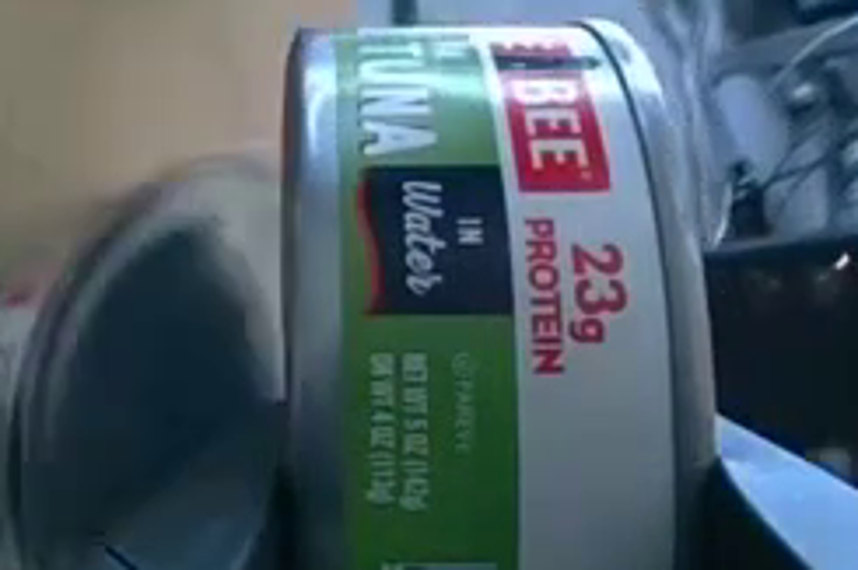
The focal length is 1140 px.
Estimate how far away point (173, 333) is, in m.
0.151
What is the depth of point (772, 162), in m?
3.226
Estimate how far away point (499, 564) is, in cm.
8.3
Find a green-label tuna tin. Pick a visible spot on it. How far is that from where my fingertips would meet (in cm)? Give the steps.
Where the fingertips would meet: at (493, 449), depth ~ 10.9 cm
Green-label tuna tin: at (488, 410), depth ~ 8.3 cm
Ahead = object depth - fingertip depth = 8.3 - 10.9 = -2.6 cm
Right of the fingertips ~ -0.3 cm
Down from the fingertips ~ -0.7 cm
Distance = sqrt(ahead**2 + right**2 + down**2) = sqrt((-2.6)**2 + (-0.3)**2 + (-0.7)**2) = 2.7 cm
